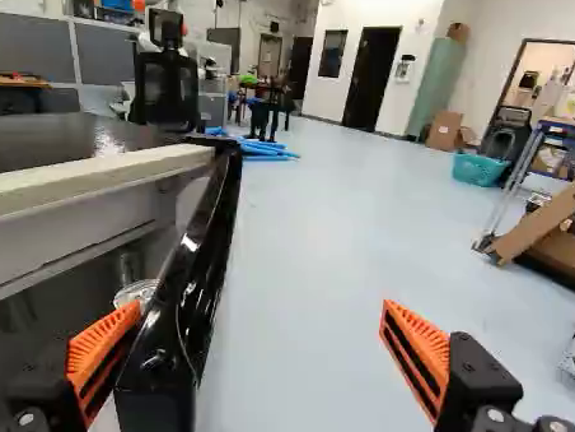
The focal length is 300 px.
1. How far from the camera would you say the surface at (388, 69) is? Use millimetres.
7080 mm.
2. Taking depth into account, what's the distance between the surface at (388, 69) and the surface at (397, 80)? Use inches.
14.8 in.
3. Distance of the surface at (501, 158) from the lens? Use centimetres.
419.8 cm.
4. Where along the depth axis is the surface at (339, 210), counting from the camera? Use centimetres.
260.7 cm.
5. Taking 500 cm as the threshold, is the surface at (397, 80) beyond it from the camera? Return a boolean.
True
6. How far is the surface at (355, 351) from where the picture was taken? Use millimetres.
1190 mm.
